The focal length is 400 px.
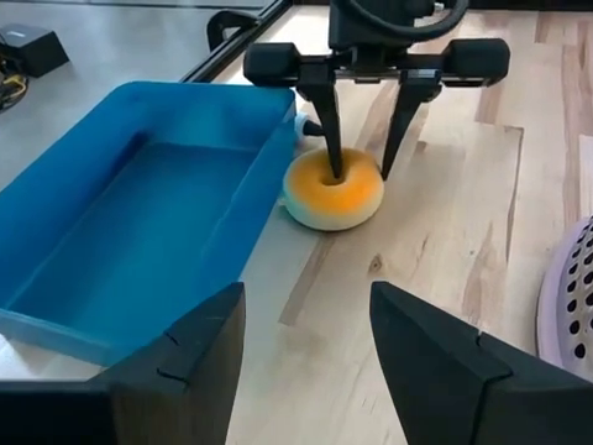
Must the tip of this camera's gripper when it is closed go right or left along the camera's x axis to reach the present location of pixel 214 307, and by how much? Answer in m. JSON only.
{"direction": "left", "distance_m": 0.022}

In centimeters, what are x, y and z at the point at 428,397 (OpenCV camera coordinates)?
(2.5, 3.3, 7.7)

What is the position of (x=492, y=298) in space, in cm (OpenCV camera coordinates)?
(12.6, 4.9, 26.3)

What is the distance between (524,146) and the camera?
14.28 inches

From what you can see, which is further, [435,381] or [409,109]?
[409,109]

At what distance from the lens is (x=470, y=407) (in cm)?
6.4

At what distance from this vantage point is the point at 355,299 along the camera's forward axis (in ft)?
0.889

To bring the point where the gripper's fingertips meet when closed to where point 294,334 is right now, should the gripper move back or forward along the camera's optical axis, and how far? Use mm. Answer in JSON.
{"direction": "forward", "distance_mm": 147}

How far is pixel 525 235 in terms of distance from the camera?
0.969ft

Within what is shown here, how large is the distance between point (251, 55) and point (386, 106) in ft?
0.598

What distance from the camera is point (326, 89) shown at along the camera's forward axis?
298 millimetres

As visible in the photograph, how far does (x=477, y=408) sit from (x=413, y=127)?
0.367m

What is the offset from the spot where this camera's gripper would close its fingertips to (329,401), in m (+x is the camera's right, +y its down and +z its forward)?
(0.014, 0.081, 0.117)

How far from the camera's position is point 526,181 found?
0.333 metres

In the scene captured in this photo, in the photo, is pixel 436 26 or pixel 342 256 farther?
pixel 342 256

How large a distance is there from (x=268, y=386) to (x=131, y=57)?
2954 mm

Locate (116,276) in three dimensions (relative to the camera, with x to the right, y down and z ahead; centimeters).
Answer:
(-14.0, 4.2, 30.3)

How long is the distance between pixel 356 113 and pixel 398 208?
0.145 metres

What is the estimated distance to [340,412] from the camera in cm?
22.2

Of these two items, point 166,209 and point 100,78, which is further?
point 100,78

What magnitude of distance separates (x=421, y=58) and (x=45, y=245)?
33.0cm

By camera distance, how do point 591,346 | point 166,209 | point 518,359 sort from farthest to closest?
point 166,209 → point 591,346 → point 518,359

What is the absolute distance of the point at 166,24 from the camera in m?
3.021

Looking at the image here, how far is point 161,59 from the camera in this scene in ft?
8.508

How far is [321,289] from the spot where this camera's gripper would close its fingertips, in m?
0.172

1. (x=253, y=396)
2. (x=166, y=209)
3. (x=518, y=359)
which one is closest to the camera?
(x=518, y=359)

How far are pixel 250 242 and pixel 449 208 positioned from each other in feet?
0.519
